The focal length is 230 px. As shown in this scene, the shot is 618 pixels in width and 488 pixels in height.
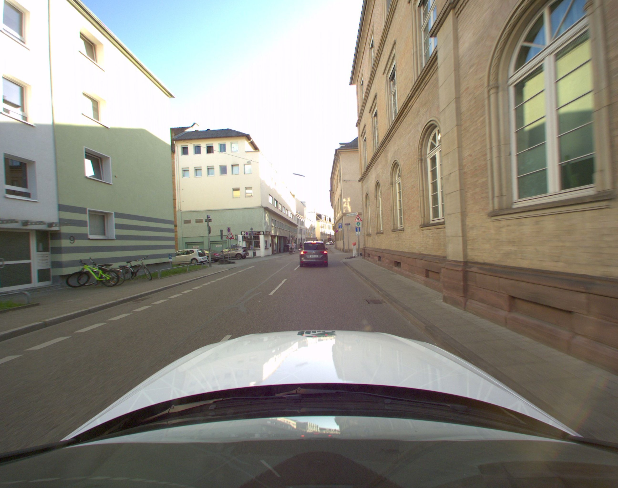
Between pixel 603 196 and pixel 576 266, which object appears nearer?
pixel 603 196

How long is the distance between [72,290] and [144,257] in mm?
2711

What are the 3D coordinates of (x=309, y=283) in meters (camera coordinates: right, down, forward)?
(-0.15, 1.54, 8.89)

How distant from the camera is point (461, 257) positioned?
15.1ft

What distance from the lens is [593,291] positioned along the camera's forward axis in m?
2.45

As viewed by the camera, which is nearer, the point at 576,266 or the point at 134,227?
the point at 576,266

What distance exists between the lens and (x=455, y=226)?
4744 millimetres

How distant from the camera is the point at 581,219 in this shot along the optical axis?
2.62 meters

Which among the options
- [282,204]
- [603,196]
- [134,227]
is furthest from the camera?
[282,204]

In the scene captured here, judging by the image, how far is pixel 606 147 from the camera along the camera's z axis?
7.80 ft

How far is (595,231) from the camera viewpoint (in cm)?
251

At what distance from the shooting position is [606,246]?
242 cm

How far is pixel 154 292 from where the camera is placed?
870 cm

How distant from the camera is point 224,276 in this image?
40.6 feet

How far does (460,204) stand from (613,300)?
266cm

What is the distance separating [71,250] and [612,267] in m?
14.9

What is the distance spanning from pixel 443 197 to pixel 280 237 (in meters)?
39.8

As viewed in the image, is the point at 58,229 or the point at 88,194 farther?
the point at 88,194

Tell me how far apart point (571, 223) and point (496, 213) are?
1.03 metres

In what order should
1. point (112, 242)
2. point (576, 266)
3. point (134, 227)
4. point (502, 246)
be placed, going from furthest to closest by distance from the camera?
point (134, 227) > point (112, 242) > point (502, 246) > point (576, 266)

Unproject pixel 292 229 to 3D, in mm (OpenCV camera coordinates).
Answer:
(-5063, -3085, 56042)

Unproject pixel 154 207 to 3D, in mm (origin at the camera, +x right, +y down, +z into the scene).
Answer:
(-9963, -2168, 14477)

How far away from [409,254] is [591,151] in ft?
19.5
